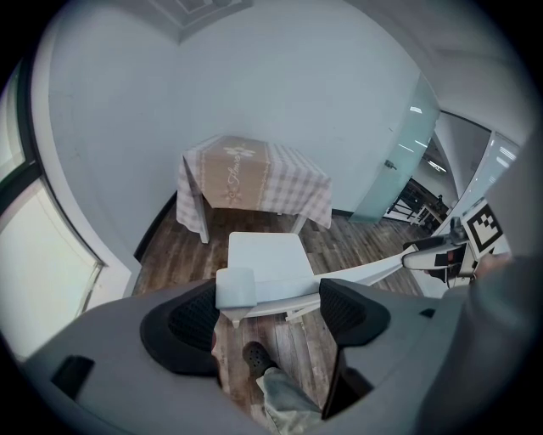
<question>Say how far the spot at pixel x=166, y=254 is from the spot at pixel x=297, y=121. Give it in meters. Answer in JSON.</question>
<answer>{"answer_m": 1.57}</answer>
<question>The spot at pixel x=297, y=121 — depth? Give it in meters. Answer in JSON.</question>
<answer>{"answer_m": 0.99}</answer>
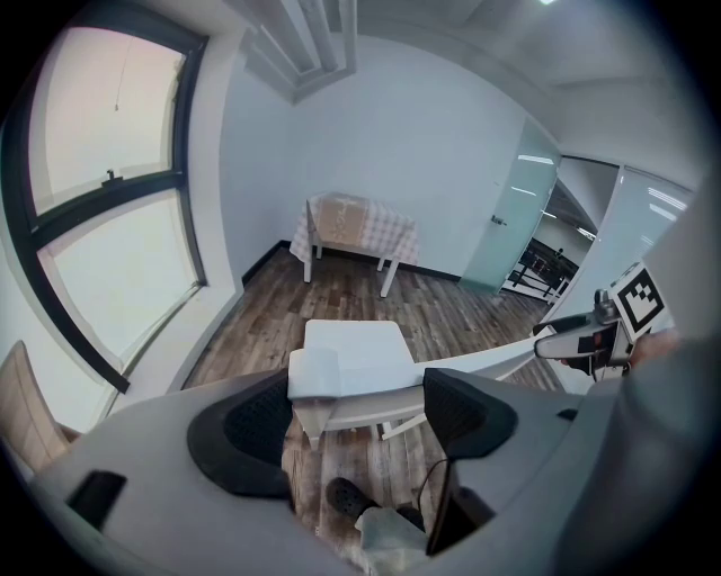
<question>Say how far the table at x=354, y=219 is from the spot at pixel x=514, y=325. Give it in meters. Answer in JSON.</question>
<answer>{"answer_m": 2.31}</answer>
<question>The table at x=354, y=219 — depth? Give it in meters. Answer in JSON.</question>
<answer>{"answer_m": 1.14}</answer>
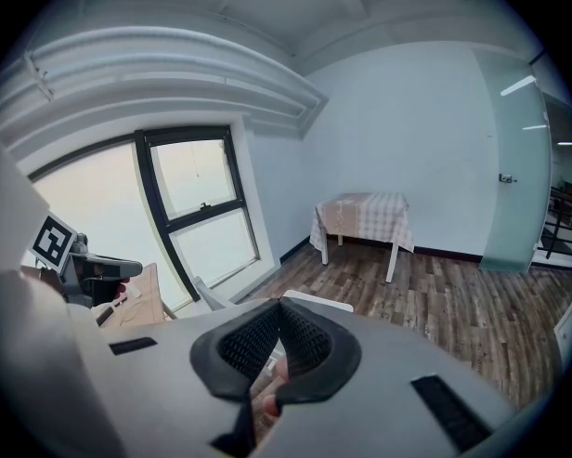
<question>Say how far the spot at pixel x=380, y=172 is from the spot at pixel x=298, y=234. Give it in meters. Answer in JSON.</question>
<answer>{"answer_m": 1.32}</answer>
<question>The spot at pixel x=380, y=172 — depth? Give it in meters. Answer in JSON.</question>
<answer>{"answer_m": 1.38}</answer>
